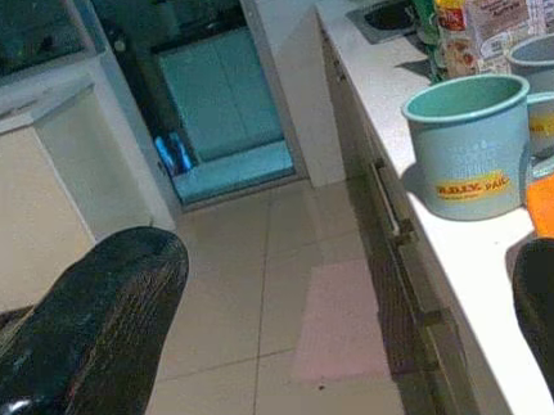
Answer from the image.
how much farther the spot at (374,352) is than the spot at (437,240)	84 cm.
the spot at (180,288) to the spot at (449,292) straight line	25 cm.
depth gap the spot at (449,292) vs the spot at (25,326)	25 cm.
